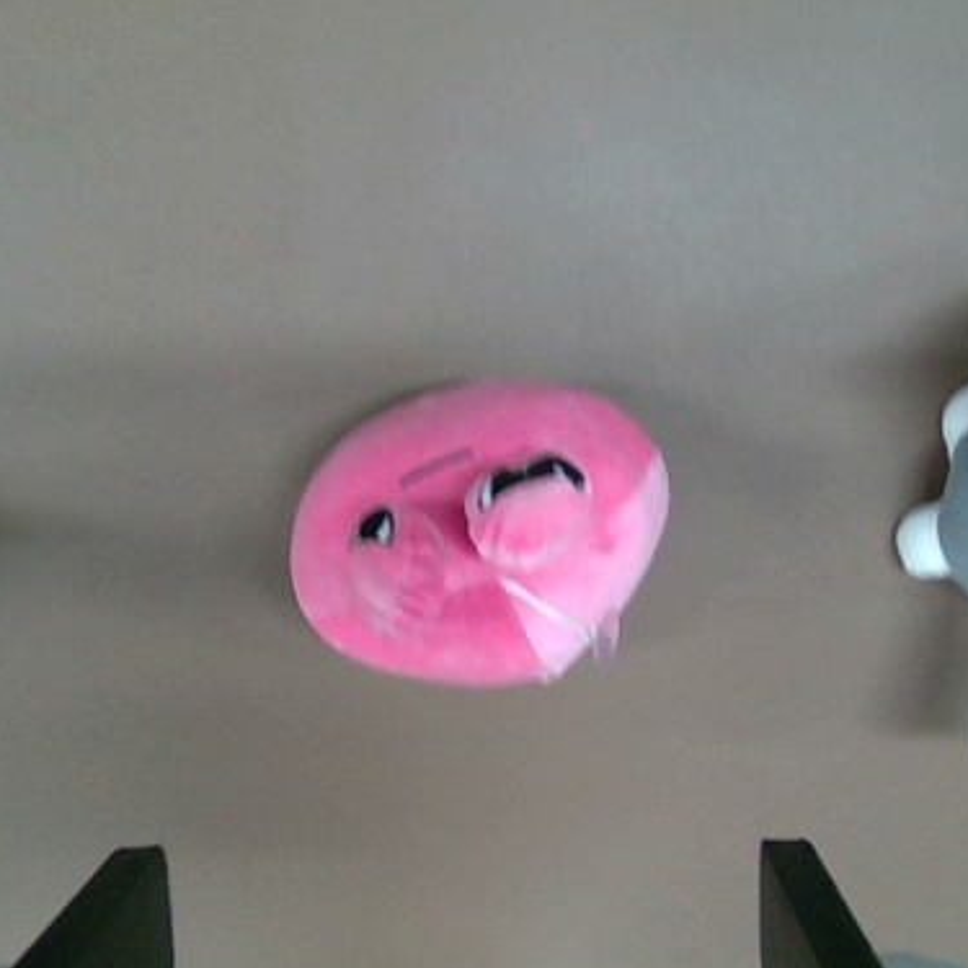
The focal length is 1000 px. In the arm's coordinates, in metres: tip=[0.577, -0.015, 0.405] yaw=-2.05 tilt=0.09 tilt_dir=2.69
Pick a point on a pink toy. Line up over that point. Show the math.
Pink toy: at (478, 530)
Spot straight below the gripper: (496, 532)
Error right in the picture ≈ -0.007 m
Error up in the picture ≈ 0.000 m
Picture right, in the arm's axes = (cos(yaw), sin(yaw)) = (cos(-2.05), sin(-2.05)) = (-0.461, -0.887)
Picture up, in the arm's axes = (-sin(yaw), cos(yaw)) = (0.887, -0.461)
Move = error right × picture right + error up × picture up = -0.007 × (-0.461, -0.887) + 0.000 × (0.887, -0.461) = (0.003, 0.006) m
Target = tip + move = (0.577, -0.015) + (0.003, 0.006) = (0.580, -0.009) m
Length of the move = √(0.003² + 0.006²) = 0.007 m
Lined up already (within 0.02 m)? 0.007 < 0.02, so yes
